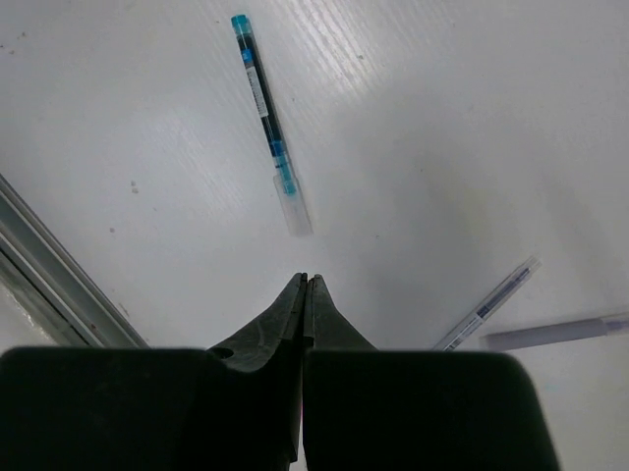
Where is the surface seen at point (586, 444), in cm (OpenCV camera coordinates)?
(20.6, 16.6, 29.9)

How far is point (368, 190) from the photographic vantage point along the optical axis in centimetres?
25.5

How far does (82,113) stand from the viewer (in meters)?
0.262

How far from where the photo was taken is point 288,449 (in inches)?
3.19

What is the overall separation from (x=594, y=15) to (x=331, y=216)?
187mm

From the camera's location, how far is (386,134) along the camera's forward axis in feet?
0.795

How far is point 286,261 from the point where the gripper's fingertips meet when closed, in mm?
131

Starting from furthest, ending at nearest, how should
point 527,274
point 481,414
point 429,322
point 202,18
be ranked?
point 429,322 → point 527,274 → point 202,18 → point 481,414

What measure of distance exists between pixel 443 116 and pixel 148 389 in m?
0.237

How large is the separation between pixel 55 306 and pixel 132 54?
0.729 ft

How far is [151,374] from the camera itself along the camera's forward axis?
33 millimetres

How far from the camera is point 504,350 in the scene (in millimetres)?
282

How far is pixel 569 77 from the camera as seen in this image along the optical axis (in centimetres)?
22.0

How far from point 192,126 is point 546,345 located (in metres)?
0.293

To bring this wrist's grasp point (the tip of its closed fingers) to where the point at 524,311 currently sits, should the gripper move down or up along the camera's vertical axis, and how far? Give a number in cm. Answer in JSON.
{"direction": "down", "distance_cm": 3.6}

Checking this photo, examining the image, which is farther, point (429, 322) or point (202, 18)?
point (429, 322)

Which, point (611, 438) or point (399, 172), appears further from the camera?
point (611, 438)

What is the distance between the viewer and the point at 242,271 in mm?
285

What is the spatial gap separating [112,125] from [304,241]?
15.4cm

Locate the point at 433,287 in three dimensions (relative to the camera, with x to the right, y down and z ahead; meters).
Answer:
(0.078, 0.038, 0.271)

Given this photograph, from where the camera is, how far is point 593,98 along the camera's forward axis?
0.729 ft

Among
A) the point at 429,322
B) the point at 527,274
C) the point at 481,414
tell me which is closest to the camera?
the point at 481,414

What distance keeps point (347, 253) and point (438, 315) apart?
8.1 centimetres

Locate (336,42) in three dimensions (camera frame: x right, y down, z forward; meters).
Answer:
(0.008, -0.114, 0.229)

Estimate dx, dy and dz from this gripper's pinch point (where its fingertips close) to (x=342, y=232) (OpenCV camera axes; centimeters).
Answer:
(1.9, -2.0, 11.7)

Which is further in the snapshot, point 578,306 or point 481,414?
point 578,306

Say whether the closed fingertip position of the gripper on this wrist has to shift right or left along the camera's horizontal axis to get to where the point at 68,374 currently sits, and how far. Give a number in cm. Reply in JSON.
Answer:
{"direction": "left", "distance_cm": 1.6}
